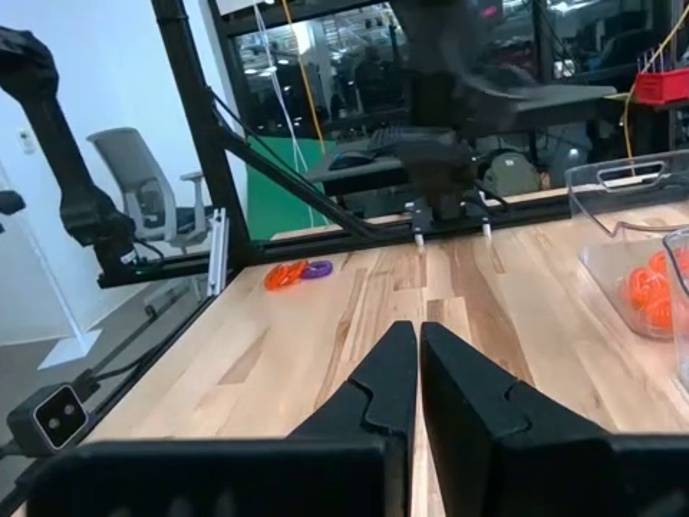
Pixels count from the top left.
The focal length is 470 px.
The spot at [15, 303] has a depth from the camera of 2776mm.
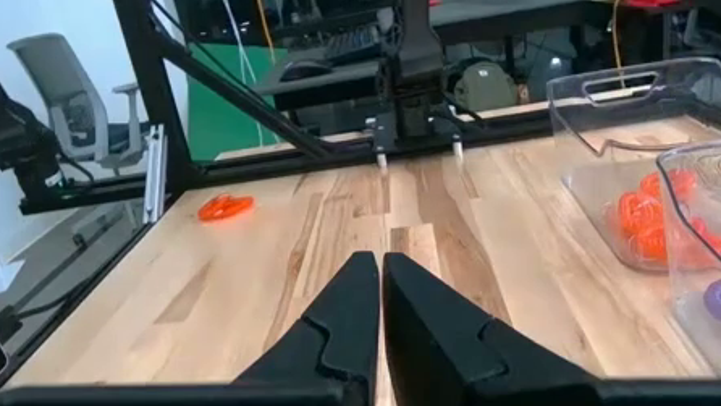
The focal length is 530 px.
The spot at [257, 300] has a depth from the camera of 471mm.
